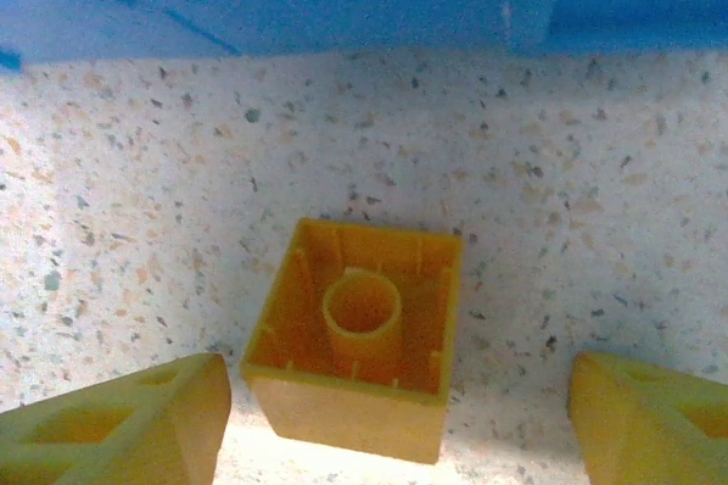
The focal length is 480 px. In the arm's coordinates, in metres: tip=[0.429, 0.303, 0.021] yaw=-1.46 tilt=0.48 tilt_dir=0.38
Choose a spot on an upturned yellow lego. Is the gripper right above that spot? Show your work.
Upturned yellow lego: at (359, 336)
Where the gripper would land: (398, 378)
Offset right in the image ≈ -0.004 m
Offset up in the image ≈ 0.013 m
Image right, in the arm's axes = (cos(yaw), sin(yaw)) = (cos(-1.46), sin(-1.46)) = (0.111, -0.994)
Image up, in the arm's axes = (-sin(yaw), cos(yaw)) = (0.994, 0.111)
Move = offset right × image right + offset up × image up = -0.004 × (0.111, -0.994) + 0.013 × (0.994, 0.111) = (0.012, 0.005) m
New position = tip + move = (0.429, 0.303) + (0.012, 0.005) = (0.441, 0.308) m
Length of the move = √(0.012² + 0.005²) = 0.013 m
Lined up (within 0.02 m)? 0.013 < 0.02, so yes
